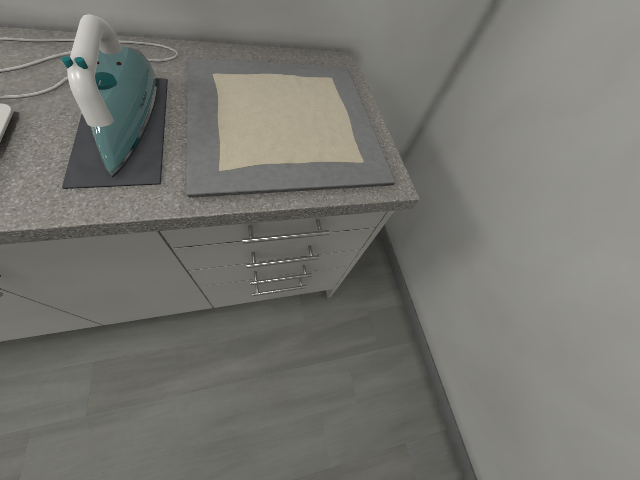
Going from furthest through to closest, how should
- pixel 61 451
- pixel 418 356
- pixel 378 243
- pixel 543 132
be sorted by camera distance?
pixel 378 243 > pixel 418 356 > pixel 61 451 > pixel 543 132

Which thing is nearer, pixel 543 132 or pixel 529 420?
pixel 543 132

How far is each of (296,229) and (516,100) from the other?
72.4cm

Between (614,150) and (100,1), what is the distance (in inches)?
46.71

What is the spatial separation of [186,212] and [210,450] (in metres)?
1.04

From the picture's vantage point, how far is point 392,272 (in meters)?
1.52

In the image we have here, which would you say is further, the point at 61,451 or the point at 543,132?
the point at 61,451

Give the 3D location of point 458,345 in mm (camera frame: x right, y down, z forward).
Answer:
(564, 429, 1083)

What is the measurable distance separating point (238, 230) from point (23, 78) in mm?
531

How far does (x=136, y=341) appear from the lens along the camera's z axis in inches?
45.20

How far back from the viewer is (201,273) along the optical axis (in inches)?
30.96

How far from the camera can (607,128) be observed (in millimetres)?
575

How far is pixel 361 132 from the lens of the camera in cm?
63.3

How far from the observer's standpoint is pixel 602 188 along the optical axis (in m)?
0.59

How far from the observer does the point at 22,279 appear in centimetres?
61.1

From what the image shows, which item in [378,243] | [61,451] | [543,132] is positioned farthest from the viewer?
[378,243]

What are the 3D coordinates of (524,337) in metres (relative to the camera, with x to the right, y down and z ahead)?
(0.620, 0.296, 0.806)

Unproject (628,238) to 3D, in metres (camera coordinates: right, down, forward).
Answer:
(0.650, -0.003, 0.561)

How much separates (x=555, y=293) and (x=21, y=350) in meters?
1.88

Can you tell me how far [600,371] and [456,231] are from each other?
1.784 feet

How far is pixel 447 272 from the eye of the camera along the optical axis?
1.10 metres

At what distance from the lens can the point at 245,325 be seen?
4.113 feet

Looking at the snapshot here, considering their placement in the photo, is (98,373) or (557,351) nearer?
(557,351)
